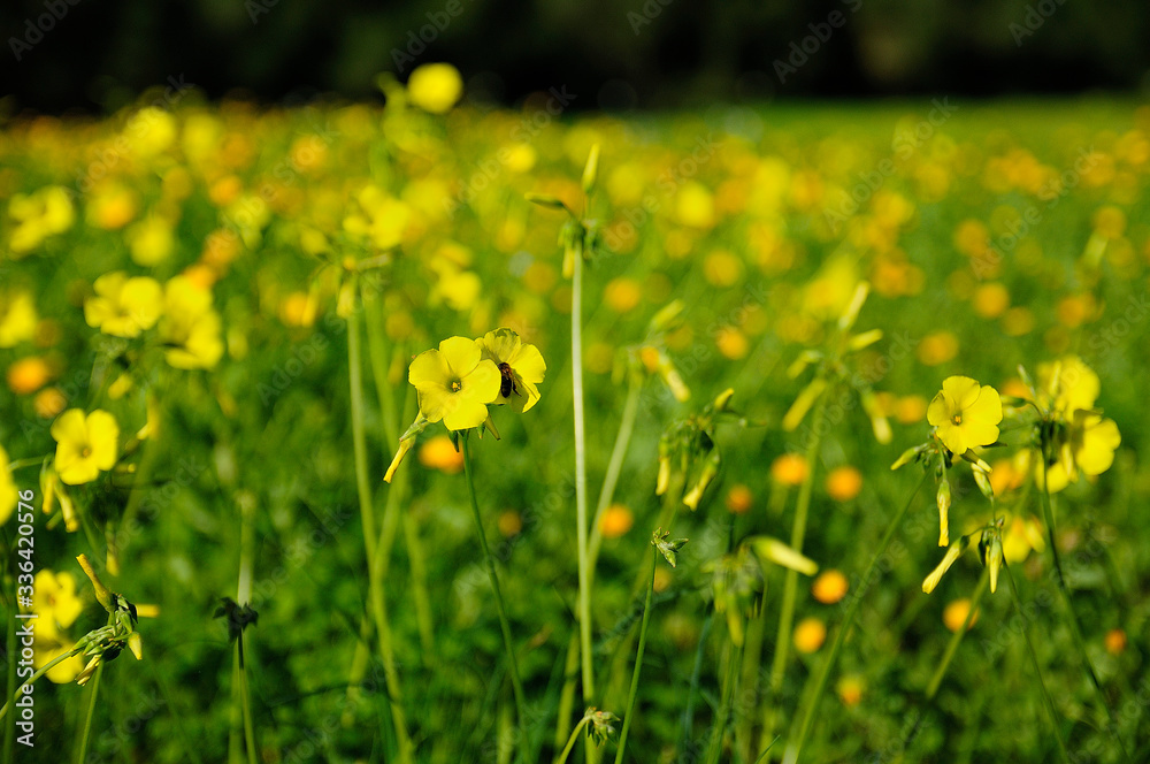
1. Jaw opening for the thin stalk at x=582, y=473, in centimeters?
0.4 centimeters
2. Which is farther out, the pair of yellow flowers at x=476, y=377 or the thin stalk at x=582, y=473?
I'd go with the thin stalk.
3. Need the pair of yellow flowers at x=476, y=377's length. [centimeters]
I'd say 5.0 centimeters.
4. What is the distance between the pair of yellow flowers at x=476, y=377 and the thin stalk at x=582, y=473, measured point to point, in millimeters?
They're about 84 millimeters apart.
